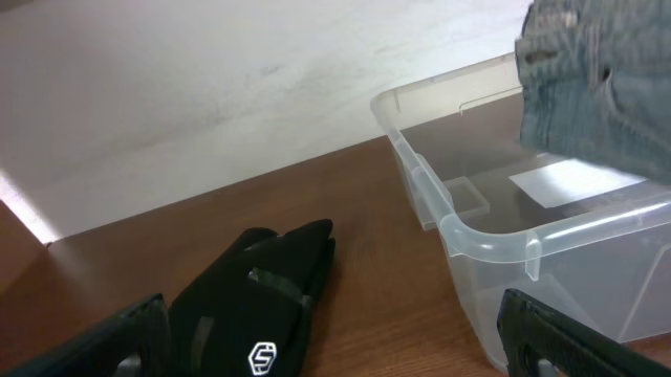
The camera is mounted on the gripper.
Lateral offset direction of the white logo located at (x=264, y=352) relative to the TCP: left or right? Left!
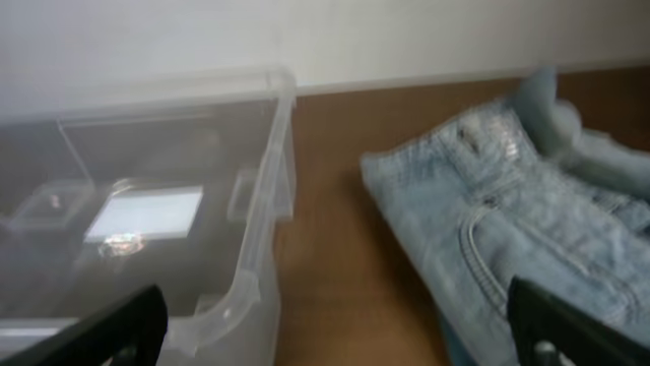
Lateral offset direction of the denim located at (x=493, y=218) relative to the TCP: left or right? Right!
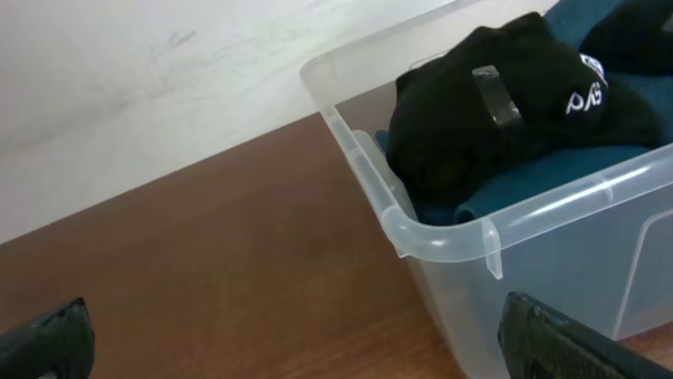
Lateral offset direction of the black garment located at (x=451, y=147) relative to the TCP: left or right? Right!
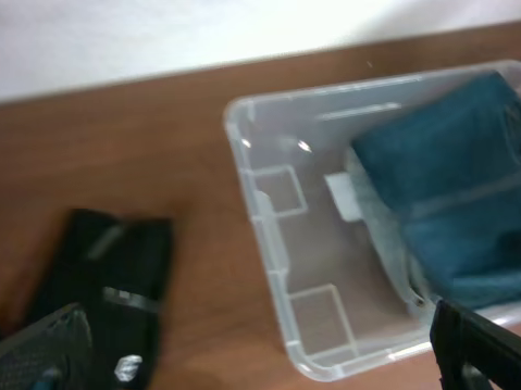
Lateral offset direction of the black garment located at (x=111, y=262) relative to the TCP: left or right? Left!
